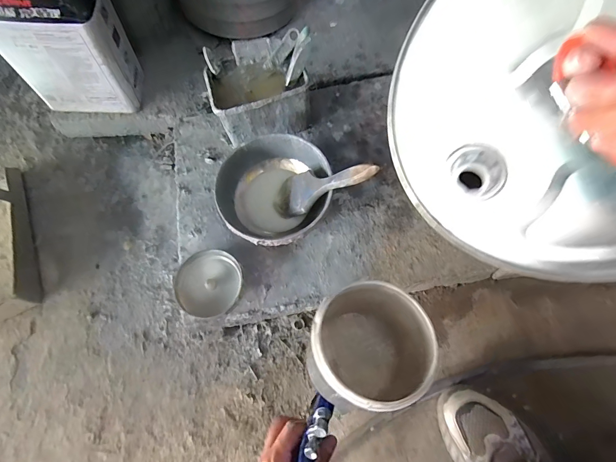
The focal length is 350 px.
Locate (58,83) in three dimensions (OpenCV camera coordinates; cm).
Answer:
(-40.8, -24.1, 56.2)

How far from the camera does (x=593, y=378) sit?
509 millimetres

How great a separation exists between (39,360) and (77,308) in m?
0.094

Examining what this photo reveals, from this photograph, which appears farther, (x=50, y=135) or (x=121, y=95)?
(x=50, y=135)

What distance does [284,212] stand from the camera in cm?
54.0

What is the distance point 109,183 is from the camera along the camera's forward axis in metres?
0.673

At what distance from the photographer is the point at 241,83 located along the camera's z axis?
0.543m

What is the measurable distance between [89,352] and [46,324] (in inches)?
3.63

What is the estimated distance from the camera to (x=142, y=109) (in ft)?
2.159

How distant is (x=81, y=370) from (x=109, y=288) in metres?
0.136

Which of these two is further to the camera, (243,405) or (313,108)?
(313,108)

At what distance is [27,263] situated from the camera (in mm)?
579

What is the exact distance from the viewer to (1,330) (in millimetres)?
574

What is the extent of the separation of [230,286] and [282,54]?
0.371 metres

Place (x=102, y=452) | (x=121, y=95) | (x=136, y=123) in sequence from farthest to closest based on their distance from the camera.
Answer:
(x=136, y=123) → (x=121, y=95) → (x=102, y=452)

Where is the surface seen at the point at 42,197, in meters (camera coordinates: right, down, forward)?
(-0.504, -0.063, 0.652)

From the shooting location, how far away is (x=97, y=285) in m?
0.606

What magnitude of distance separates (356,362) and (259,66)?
1.499 feet

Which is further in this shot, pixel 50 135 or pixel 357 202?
pixel 50 135

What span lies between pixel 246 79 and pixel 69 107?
34.1cm

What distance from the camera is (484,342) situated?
1.800ft

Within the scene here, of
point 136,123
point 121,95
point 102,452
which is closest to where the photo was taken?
point 102,452

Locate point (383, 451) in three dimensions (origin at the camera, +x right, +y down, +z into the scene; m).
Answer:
(0.109, 0.323, 0.515)
